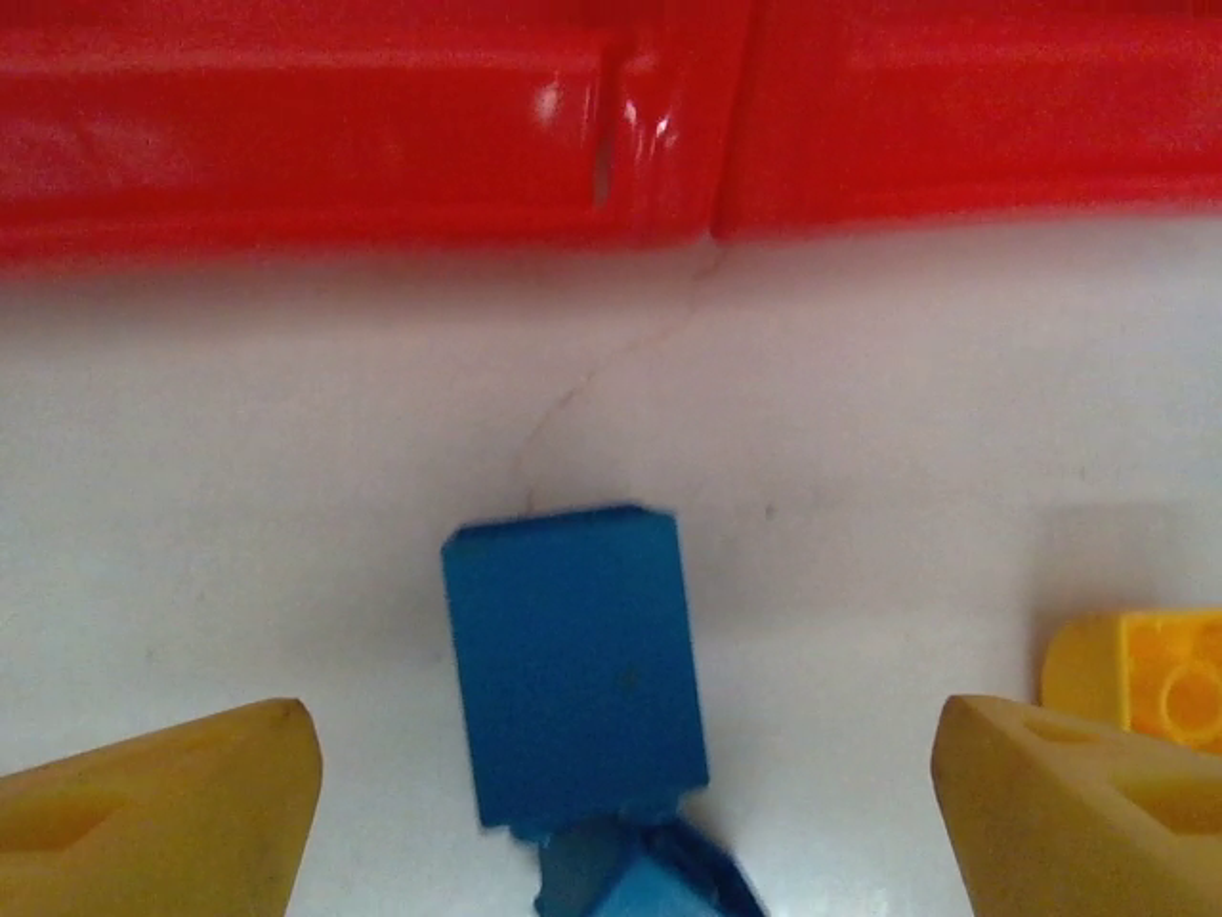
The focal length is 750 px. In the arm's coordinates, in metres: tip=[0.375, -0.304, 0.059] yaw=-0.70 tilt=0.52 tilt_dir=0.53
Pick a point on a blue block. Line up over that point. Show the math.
Blue block: pixel (575, 660)
Spot straight below the gripper: (615, 720)
Offset right in the image ≈ -0.005 m
Offset up in the image ≈ 0.008 m
Image right, in the arm's axes = (cos(yaw), sin(yaw)) = (cos(-0.70), sin(-0.70)) = (0.765, -0.644)
Image up, in the arm's axes = (-sin(yaw), cos(yaw)) = (0.644, 0.765)
Move = offset right × image right + offset up × image up = -0.005 × (0.765, -0.644) + 0.008 × (0.644, 0.765) = (0.001, 0.009) m
New position = tip + move = (0.375, -0.304) + (0.001, 0.009) = (0.376, -0.295) m
Distance to move = √(0.001² + 0.009²) = 0.009 m
Lined up before moving (within 0.02 m)? 0.009 < 0.02, so yes
